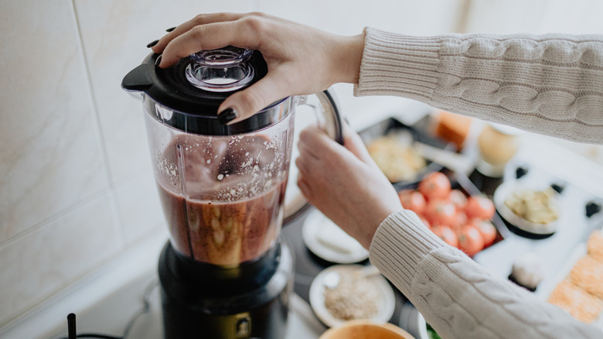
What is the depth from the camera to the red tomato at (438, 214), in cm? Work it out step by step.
Edges: (424, 212), (457, 212)
Physical span parallel to the image plane: about 7.2 cm
Span in the image = 457 - 424 = 33 px
Focal length: about 470 px
Distance from the camera = focal length * physical span / span in the image = 470 * 7.2 / 33 = 102.5 cm
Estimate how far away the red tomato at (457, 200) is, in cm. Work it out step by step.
Edges: (450, 191), (465, 205)
Physical span parallel to the image plane: about 4.9 cm
Span in the image = sqrt((465 - 450)^2 + (205 - 191)^2) = 21 px
Distance from the camera = focal length * physical span / span in the image = 470 * 4.9 / 21 = 109.7 cm
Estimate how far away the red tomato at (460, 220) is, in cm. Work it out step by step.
Edges: (464, 212), (452, 229)
Physical span parallel to the image plane: about 4.6 cm
Span in the image = sqrt((464 - 452)^2 + (229 - 212)^2) = 21 px
Distance from the camera = focal length * physical span / span in the image = 470 * 4.6 / 21 = 103.0 cm
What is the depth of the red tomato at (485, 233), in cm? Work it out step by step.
Edges: (474, 218), (490, 244)
Physical span parallel to the image plane: about 6.7 cm
Span in the image = sqrt((490 - 474)^2 + (244 - 218)^2) = 31 px
Distance from the camera = focal length * physical span / span in the image = 470 * 6.7 / 31 = 101.6 cm
